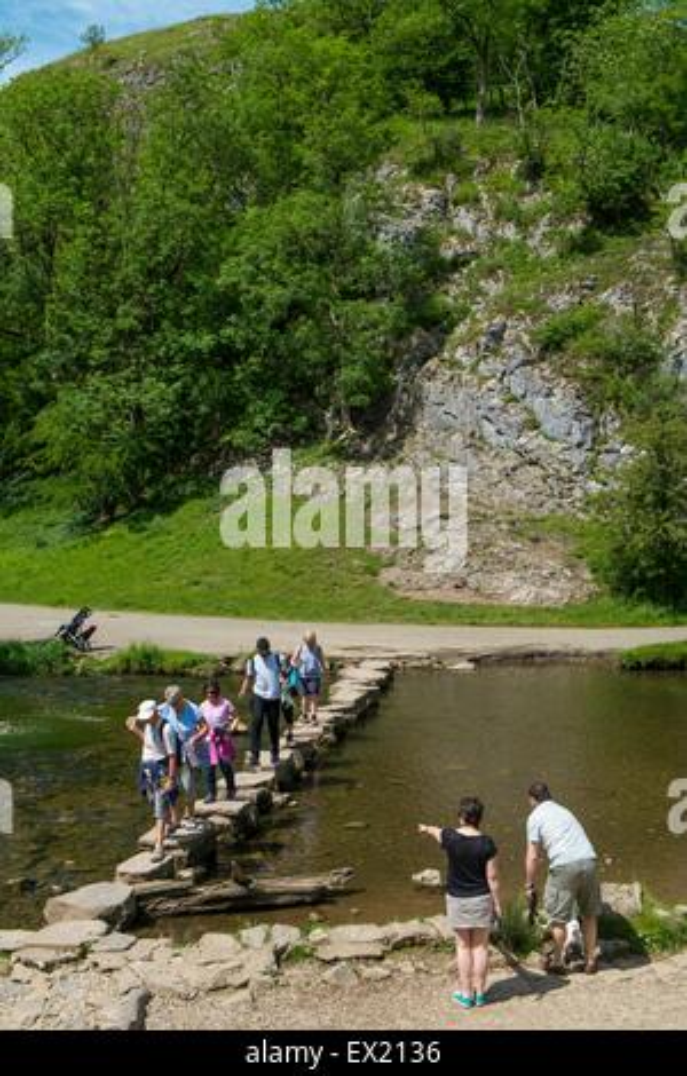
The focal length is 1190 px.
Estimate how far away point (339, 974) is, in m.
12.320
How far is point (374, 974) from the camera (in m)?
12.422
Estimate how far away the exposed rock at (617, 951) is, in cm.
1321.1
